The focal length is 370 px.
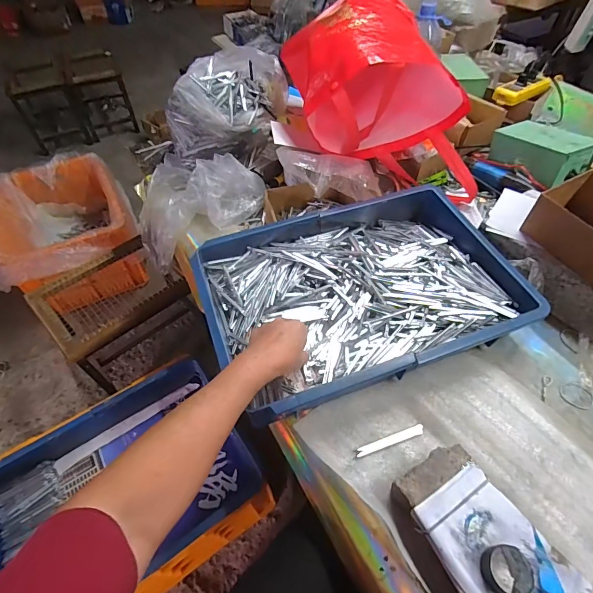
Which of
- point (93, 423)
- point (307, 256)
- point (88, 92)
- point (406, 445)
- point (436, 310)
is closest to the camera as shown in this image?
point (406, 445)

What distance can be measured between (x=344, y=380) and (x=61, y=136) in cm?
189.3

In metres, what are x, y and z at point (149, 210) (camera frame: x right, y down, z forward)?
(-0.293, -0.171, 0.732)

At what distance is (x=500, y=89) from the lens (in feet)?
2.66

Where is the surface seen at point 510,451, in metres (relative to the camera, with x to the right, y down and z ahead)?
(0.251, 0.182, 0.431)

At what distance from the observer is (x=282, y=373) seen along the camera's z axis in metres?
0.42

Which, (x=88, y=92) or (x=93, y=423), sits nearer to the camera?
(x=93, y=423)

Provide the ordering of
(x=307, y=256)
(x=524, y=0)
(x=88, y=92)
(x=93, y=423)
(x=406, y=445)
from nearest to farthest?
(x=406, y=445) → (x=307, y=256) → (x=93, y=423) → (x=524, y=0) → (x=88, y=92)

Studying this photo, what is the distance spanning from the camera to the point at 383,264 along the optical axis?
0.57 m

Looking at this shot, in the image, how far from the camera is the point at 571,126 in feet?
2.95

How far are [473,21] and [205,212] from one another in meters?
0.85

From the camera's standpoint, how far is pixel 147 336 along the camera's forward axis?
110.3 cm

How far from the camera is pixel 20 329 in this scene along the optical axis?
1087 mm

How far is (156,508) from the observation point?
0.932 ft

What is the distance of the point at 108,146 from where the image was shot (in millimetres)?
1740

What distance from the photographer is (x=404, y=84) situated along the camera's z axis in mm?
725

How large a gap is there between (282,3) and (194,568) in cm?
181.8

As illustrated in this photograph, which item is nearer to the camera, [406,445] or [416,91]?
[406,445]

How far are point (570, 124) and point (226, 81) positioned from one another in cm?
83.4

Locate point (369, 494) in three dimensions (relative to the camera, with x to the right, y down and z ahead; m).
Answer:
(0.081, 0.221, 0.409)

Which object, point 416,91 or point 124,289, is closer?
point 416,91

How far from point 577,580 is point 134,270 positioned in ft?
3.96

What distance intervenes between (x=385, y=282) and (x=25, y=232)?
1162mm
